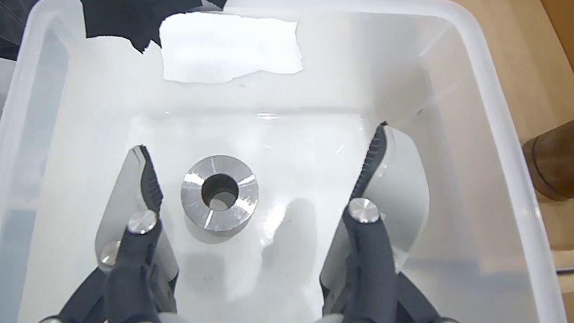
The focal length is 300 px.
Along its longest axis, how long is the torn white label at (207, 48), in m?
approximately 0.071 m
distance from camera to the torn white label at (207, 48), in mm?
approximately 155 mm
